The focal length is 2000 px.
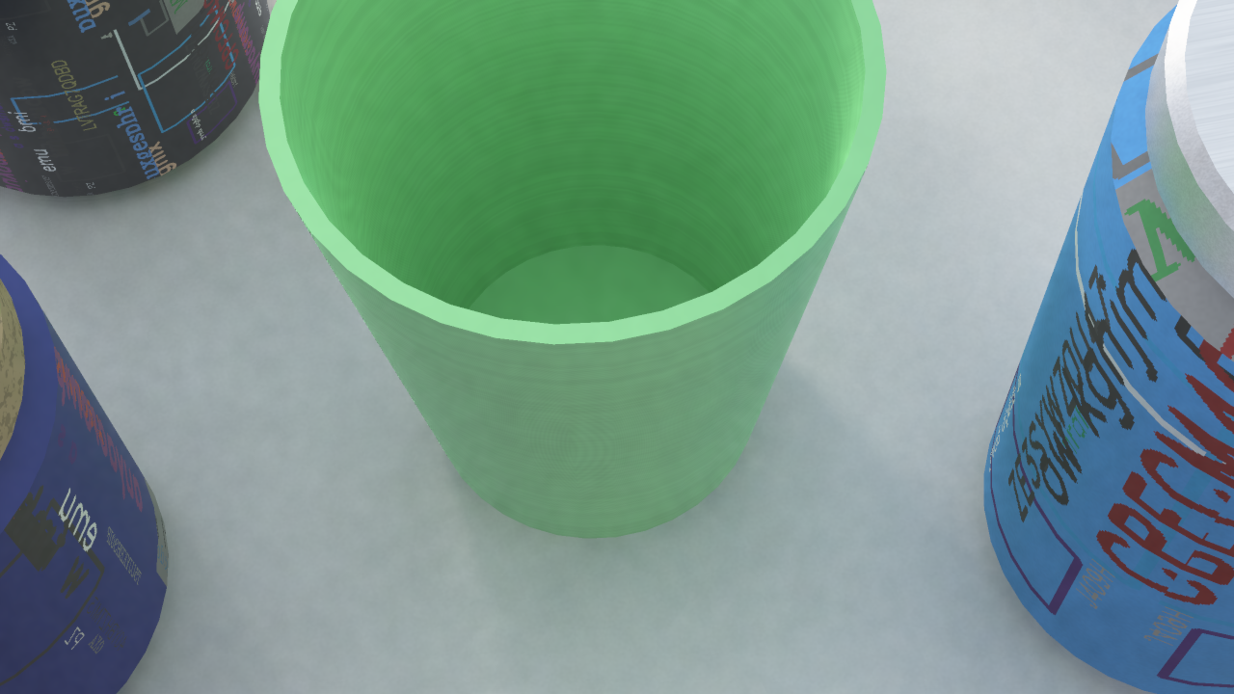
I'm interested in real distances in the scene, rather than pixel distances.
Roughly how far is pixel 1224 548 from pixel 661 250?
13.6 centimetres

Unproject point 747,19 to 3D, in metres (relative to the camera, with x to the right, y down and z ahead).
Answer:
(0.021, -0.053, 0.323)

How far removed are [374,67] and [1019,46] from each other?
0.156 metres

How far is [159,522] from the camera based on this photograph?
0.362 m

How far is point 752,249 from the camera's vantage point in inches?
14.23

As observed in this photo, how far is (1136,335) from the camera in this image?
26.6cm

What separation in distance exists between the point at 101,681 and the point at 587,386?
11.6 cm

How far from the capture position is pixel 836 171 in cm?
29.8

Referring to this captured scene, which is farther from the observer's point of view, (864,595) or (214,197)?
(214,197)

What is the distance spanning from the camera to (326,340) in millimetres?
390

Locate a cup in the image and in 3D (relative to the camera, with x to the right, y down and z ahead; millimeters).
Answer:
(577, 221), at (-8, -24, 387)

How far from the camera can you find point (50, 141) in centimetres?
38.0

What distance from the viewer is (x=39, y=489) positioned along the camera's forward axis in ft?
0.963

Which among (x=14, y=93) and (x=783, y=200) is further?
(x=14, y=93)

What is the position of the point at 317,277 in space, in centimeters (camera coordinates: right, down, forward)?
(-5.9, -1.4, 39.6)

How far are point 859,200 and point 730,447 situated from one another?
0.075 m

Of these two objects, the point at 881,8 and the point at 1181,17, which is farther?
the point at 881,8

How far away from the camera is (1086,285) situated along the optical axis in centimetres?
27.9
